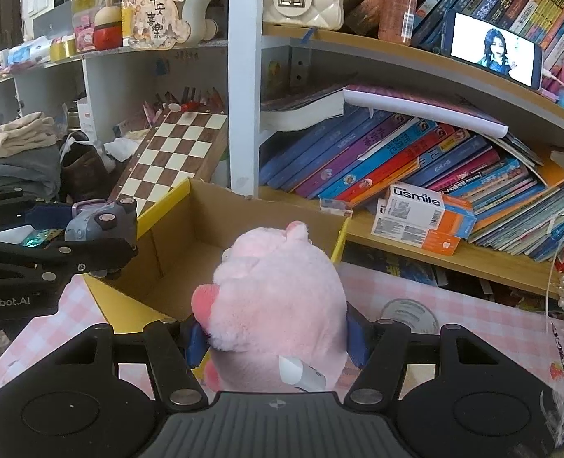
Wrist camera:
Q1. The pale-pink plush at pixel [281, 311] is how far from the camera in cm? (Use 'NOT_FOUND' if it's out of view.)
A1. 10.5

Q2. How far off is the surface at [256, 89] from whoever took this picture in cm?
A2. 38.3

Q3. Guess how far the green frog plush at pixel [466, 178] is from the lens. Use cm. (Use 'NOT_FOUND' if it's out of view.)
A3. NOT_FOUND

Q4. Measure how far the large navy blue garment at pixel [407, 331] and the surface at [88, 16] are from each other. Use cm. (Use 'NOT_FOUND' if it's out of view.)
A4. NOT_FOUND

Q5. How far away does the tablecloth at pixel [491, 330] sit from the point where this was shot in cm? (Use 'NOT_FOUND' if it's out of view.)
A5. 38.0

